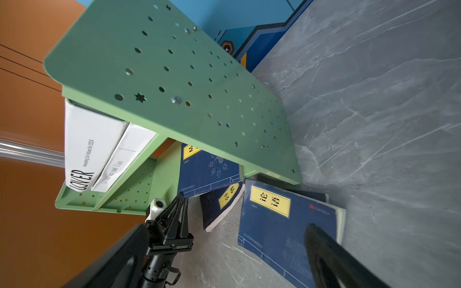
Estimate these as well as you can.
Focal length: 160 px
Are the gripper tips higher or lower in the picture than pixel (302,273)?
Higher.
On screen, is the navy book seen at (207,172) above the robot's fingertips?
Yes.
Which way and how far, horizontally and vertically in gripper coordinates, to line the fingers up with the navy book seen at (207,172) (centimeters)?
3.2 cm left and 11.0 cm down.
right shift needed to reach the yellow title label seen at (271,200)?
Yes.
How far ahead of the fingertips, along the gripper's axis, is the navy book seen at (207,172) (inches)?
7.7 in.
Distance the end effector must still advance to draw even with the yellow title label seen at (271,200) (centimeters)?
17.8 cm.
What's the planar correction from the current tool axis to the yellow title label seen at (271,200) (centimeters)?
9.7 cm right and 16.3 cm down.
